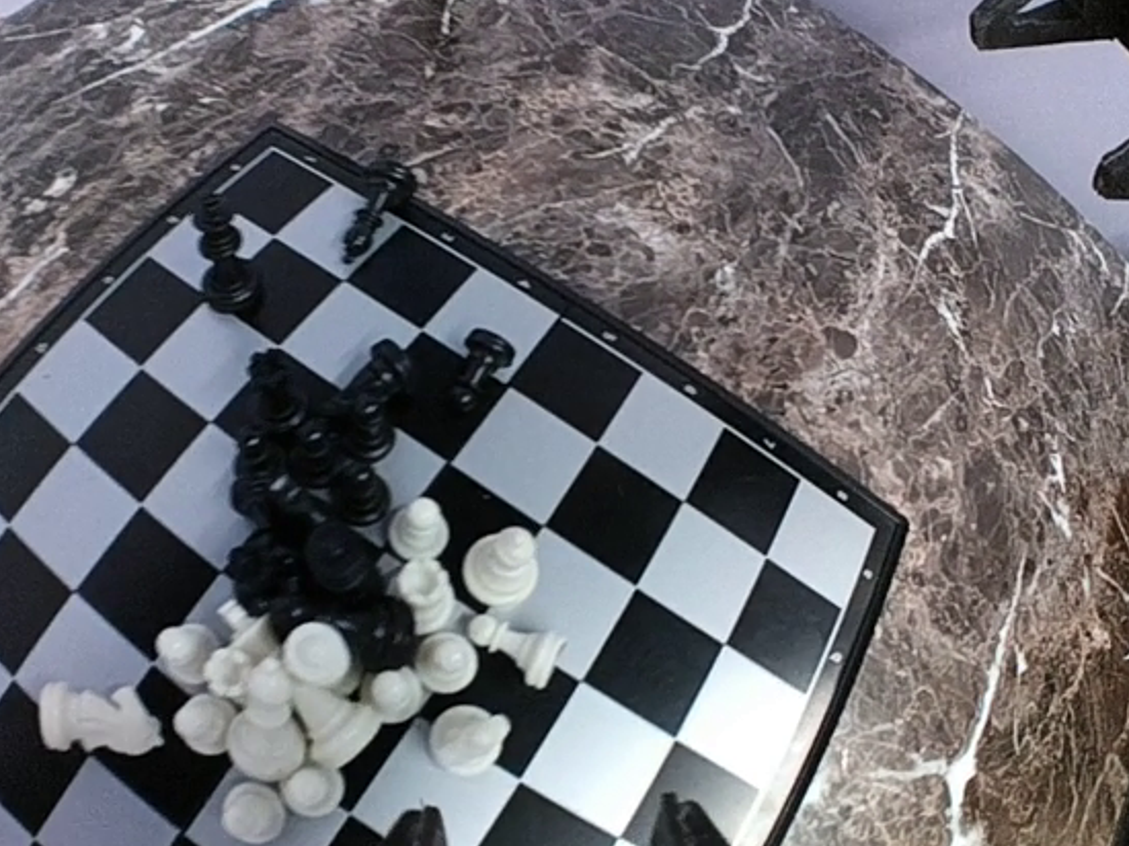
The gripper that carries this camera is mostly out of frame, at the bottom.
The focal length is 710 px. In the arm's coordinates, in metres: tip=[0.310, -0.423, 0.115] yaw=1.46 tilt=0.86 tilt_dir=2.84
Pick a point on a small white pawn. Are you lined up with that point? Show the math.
Small white pawn: pixel (466, 736)
Going straight down, the gripper lands at: (481, 802)
Offset right in the picture ≈ -0.004 m
Offset up in the picture ≈ 0.018 m
Picture right, in the arm's axes = (cos(yaw), sin(yaw)) = (cos(1.46), sin(1.46)) = (0.111, 0.994)
Picture up, in the arm's axes = (-sin(yaw), cos(yaw)) = (-0.994, 0.111)
Move = offset right × picture right + offset up × picture up = -0.004 × (0.111, 0.994) + 0.018 × (-0.994, 0.111) = (-0.018, -0.002) m
Goal = tip + move = (0.310, -0.423) + (-0.018, -0.002) = (0.292, -0.425) m
Distance to move = √((-0.018)² + (-0.002)²) = 0.018 m
Lined up (within 0.02 m)? 0.018 < 0.02, so yes
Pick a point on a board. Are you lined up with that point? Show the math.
Board: pixel (719, 567)
Going straight down, the gripper lands at: (481, 802)
Offset right in the picture ≈ 0.071 m
Offset up in the picture ≈ 0.065 m
Picture right, in the arm's axes = (cos(yaw), sin(yaw)) = (cos(1.46), sin(1.46)) = (0.111, 0.994)
Picture up, in the arm's axes = (-sin(yaw), cos(yaw)) = (-0.994, 0.111)
Move = offset right × picture right + offset up × picture up = 0.071 × (0.111, 0.994) + 0.065 × (-0.994, 0.111) = (-0.057, 0.078) m
Goal = tip + move = (0.310, -0.423) + (-0.057, 0.078) = (0.253, -0.345) m
Distance to move = √((-0.057)² + 0.078²) = 0.097 m
Lined up (within 0.02 m)? 0.097 ≥ 0.02, so no
